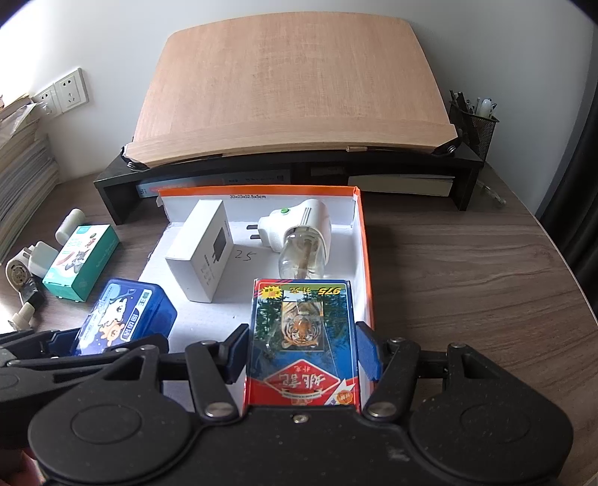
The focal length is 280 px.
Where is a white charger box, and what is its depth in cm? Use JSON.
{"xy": [203, 250], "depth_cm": 22.1}
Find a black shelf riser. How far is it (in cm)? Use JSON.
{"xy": [111, 186], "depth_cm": 31.0}
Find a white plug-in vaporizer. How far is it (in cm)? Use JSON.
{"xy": [299, 235], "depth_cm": 23.0}
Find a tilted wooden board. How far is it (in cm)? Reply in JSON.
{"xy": [292, 82], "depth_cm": 28.4}
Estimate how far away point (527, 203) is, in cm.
56.3
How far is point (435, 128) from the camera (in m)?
0.258
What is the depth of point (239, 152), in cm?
26.5
